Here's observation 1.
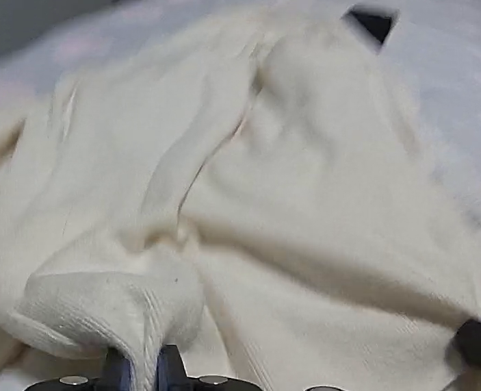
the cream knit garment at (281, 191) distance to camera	254 mm
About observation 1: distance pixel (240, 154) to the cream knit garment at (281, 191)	47 mm
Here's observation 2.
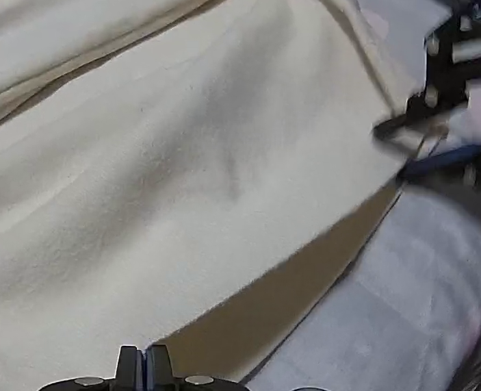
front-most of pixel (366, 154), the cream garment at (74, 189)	the cream garment at (74, 189)
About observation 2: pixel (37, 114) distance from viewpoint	307 mm
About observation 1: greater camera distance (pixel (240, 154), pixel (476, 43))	pixel (476, 43)
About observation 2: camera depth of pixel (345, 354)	220 mm
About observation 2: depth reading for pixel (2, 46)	330 mm
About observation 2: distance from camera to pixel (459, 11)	229 mm
